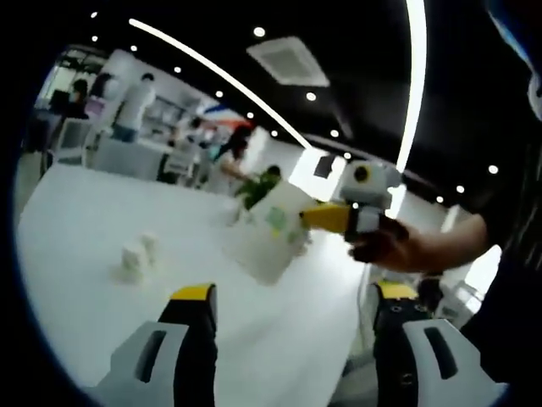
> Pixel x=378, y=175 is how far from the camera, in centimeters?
Around 22.9 centimeters.
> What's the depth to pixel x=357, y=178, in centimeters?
Around 24.7 centimeters.
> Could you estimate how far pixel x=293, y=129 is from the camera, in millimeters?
Around 5063 millimeters.
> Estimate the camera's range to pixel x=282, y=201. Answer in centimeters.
Around 15.5 centimeters.
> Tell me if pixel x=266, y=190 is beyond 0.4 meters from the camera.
Yes.
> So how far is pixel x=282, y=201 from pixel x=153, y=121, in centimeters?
Around 506.5 centimeters.
